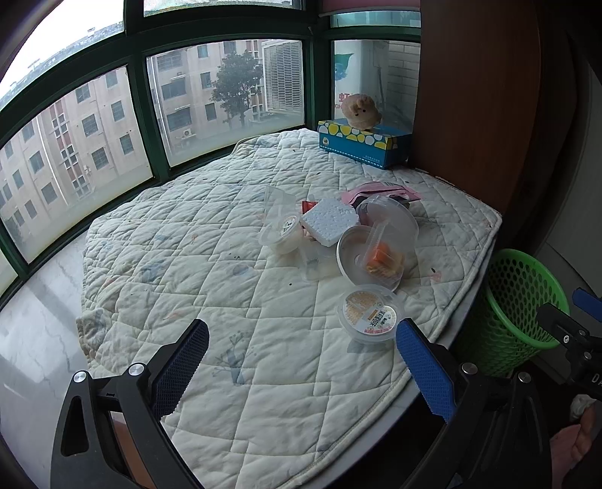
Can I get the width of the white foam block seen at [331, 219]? About 2.7 inches.
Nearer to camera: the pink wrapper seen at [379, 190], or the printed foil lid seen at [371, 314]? The printed foil lid.
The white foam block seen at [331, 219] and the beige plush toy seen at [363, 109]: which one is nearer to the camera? The white foam block.
